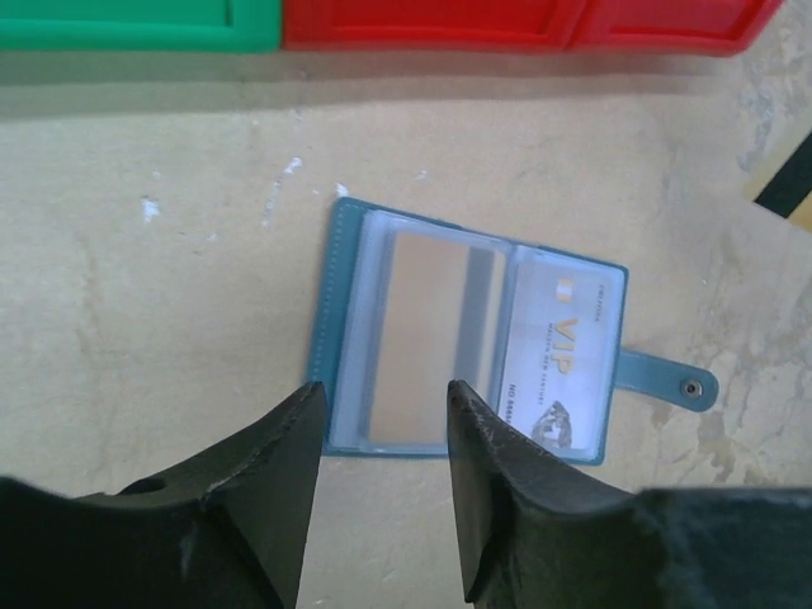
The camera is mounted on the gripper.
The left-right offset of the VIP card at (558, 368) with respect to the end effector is 8 cm right.
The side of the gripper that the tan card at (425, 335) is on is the right.
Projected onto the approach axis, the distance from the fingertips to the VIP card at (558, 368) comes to 6 cm.
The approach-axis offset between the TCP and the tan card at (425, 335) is 5 cm.
